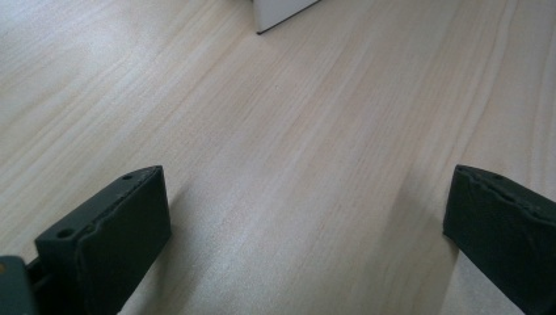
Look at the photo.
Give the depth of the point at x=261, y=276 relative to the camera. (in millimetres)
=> It's 90 millimetres away.
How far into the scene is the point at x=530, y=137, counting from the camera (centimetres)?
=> Estimated at 11.4 centimetres.
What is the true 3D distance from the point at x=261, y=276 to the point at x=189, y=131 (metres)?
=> Straight line: 0.062 metres.
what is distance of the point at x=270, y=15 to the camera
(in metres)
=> It's about 0.137 metres away.
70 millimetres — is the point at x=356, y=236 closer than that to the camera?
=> No.
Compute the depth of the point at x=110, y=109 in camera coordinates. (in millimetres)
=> Its depth is about 119 millimetres.
